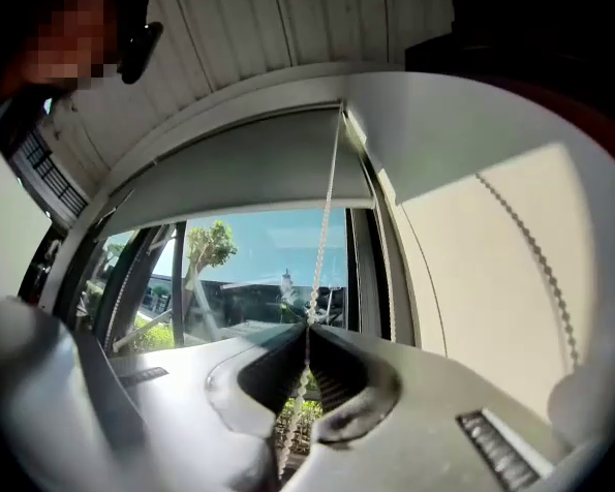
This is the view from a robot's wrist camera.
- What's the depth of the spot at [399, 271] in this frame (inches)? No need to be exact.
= 9
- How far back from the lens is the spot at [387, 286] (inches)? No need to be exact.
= 9
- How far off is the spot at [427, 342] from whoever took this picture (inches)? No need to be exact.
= 6
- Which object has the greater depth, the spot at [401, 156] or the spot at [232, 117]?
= spot at [232, 117]
